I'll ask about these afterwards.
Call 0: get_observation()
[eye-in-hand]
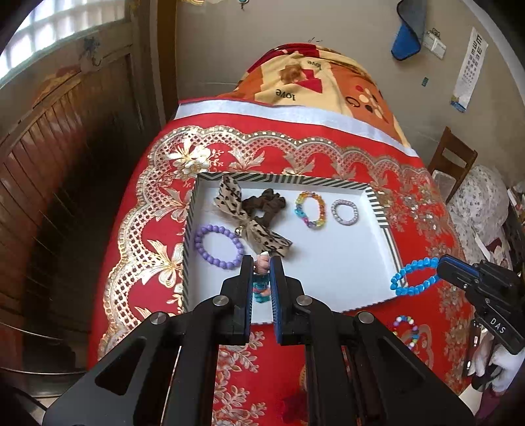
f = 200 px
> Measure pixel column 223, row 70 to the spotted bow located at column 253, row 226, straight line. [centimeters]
about 63.6 centimeters
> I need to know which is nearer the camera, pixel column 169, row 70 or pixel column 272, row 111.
pixel column 272, row 111
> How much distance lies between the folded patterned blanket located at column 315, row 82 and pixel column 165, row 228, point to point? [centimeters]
about 51.5 centimeters
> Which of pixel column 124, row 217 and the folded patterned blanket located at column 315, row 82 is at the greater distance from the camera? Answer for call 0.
the folded patterned blanket located at column 315, row 82
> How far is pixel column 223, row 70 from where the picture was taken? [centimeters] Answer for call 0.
about 59.2 centimeters
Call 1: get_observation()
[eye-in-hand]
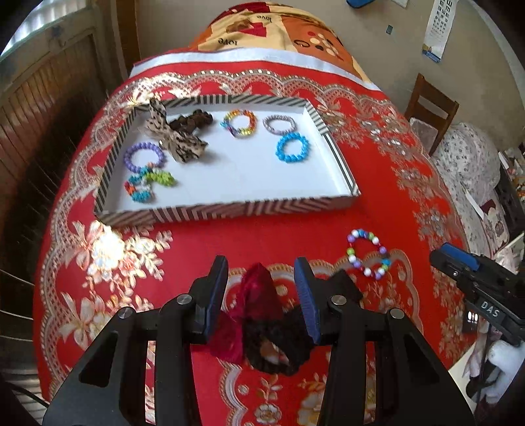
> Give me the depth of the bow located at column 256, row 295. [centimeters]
about 17.9 centimeters
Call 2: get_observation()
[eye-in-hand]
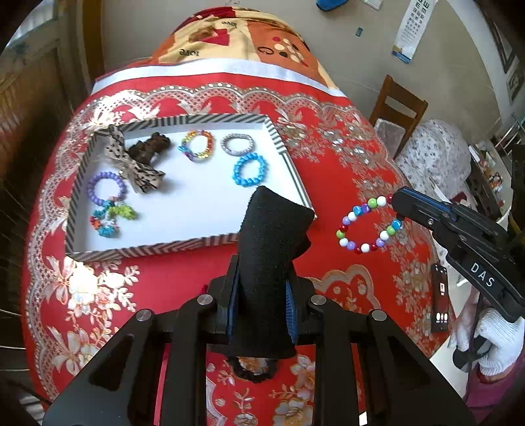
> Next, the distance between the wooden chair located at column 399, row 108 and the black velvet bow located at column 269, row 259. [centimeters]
about 122.4 centimeters
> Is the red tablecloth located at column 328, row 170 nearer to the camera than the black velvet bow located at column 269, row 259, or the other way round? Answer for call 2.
the black velvet bow
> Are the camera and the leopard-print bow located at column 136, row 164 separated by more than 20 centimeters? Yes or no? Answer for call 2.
yes
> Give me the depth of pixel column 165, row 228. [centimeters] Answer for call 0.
about 28.9 centimeters
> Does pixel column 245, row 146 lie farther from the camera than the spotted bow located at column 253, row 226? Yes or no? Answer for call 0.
yes
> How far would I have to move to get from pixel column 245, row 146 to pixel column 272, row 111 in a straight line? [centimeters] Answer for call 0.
about 12.2 centimeters
